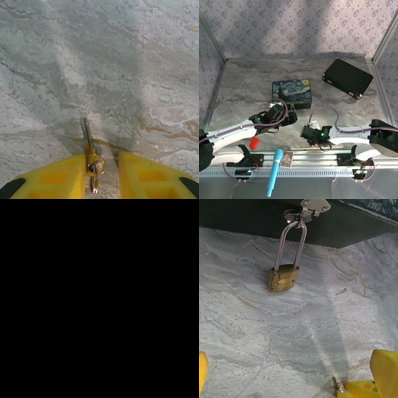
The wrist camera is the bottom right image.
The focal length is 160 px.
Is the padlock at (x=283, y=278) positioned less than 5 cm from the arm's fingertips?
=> no
